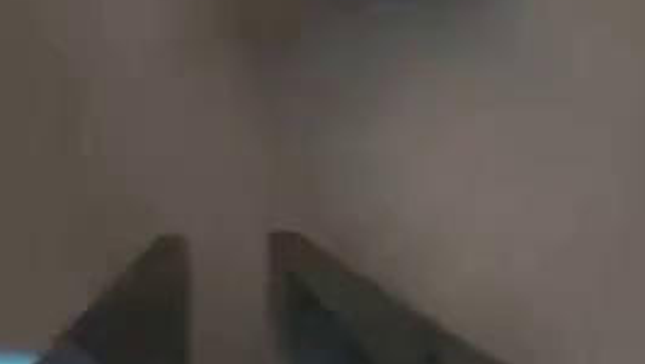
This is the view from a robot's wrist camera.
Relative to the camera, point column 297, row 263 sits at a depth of 9.8 cm.
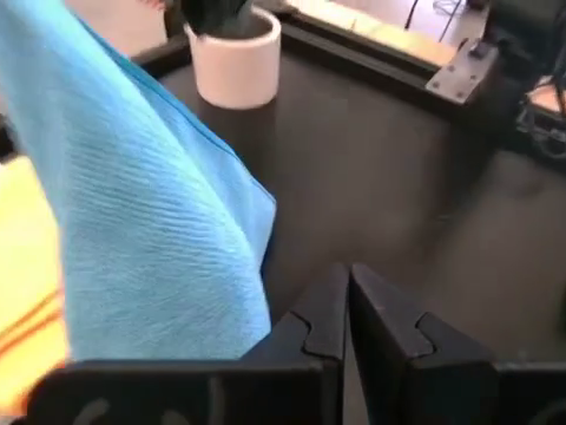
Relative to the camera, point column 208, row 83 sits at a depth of 41.3 cm.
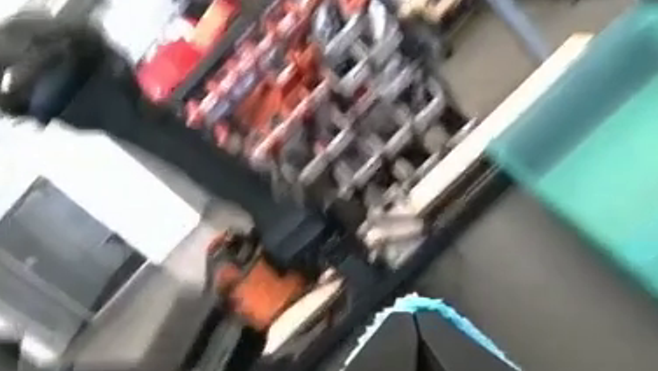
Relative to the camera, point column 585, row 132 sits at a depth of 54.2 cm.
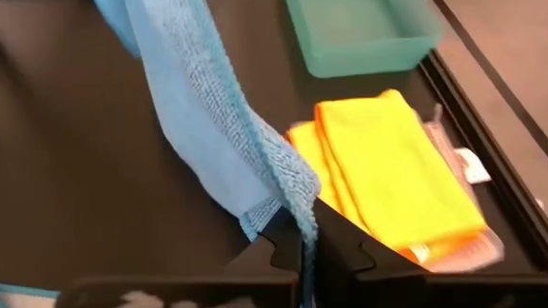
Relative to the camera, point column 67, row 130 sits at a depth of 38.0 cm.
